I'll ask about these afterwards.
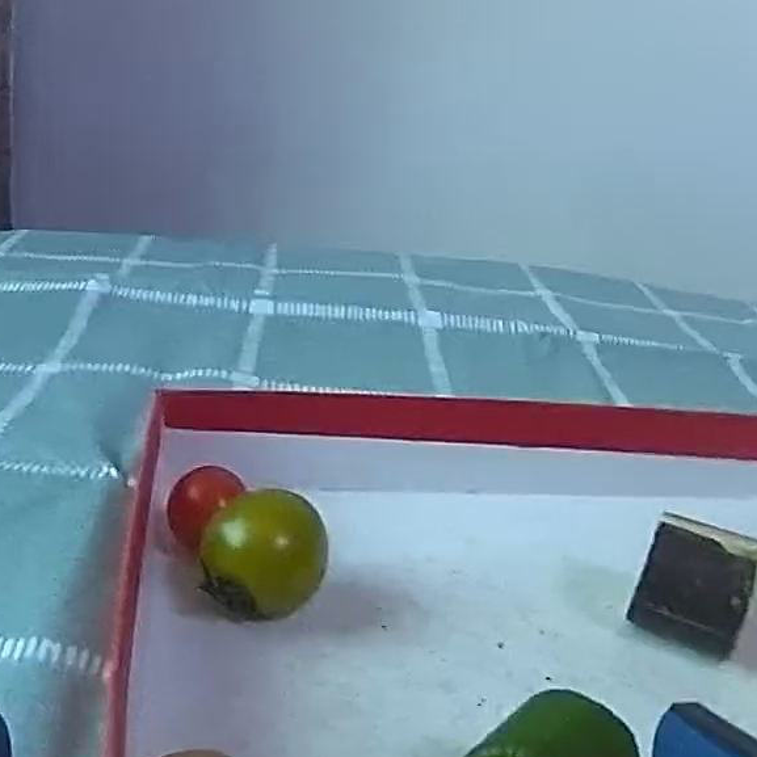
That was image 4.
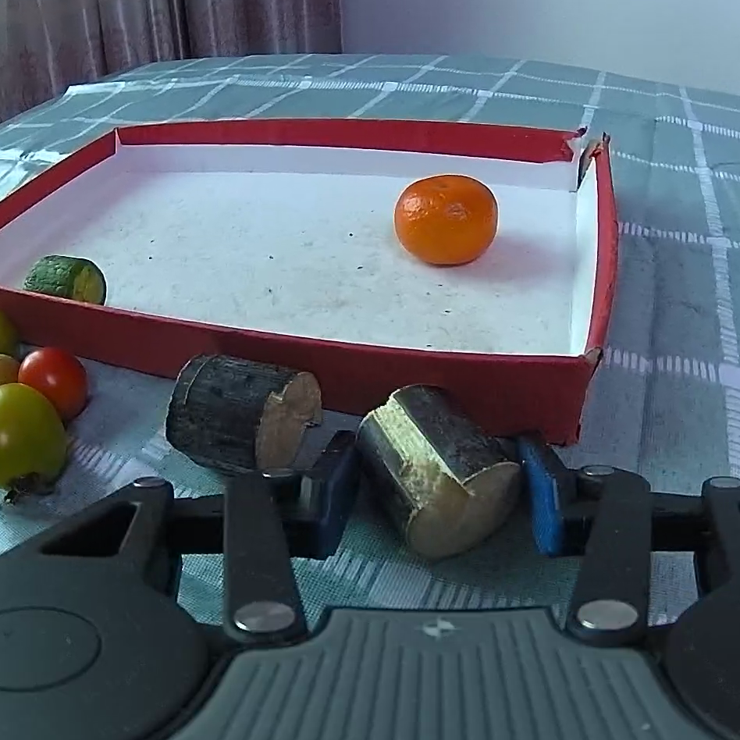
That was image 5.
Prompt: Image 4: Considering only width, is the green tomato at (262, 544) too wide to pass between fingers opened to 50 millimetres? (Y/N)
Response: N

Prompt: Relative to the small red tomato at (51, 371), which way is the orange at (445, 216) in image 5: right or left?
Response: right

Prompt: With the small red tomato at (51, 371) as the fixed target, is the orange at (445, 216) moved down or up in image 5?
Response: down

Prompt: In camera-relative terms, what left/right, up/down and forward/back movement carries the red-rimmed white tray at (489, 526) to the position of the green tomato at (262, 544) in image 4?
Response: 72 millimetres left, 1 millimetre down, 71 millimetres back

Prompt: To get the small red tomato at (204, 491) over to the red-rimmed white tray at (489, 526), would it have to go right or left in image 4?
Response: right

